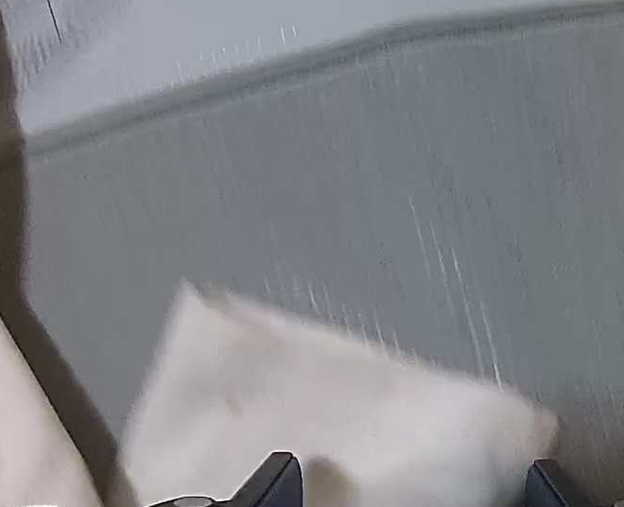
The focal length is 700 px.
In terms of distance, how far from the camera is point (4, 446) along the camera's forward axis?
0.583ft

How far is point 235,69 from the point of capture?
21.4cm

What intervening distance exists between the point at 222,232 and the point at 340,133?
0.043 m

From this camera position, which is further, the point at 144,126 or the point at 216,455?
the point at 144,126

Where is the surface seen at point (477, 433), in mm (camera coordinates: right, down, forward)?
(38, 42, 158)

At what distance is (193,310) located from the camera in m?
0.187

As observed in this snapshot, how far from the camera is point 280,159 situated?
0.650 ft

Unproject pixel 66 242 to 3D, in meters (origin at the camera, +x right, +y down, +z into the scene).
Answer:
(-0.074, -0.004, 0.205)

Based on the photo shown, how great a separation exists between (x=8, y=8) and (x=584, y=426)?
252mm

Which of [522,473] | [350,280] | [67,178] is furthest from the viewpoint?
[67,178]

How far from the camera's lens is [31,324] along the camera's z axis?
19.7 centimetres

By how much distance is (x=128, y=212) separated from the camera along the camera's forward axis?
0.203 m

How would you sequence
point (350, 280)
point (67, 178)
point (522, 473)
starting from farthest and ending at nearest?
point (67, 178)
point (350, 280)
point (522, 473)

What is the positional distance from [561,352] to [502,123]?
66mm

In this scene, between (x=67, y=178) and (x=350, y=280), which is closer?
(x=350, y=280)

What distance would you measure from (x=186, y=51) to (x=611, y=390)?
0.533 feet

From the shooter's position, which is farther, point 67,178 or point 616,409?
point 67,178

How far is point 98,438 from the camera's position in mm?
180

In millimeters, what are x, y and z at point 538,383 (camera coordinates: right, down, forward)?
(54, 31, 160)

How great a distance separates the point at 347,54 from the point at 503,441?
0.120m

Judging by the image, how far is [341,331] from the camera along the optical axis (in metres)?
0.176

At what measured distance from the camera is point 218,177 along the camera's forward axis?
20.1 centimetres

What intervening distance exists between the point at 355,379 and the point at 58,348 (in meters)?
0.086
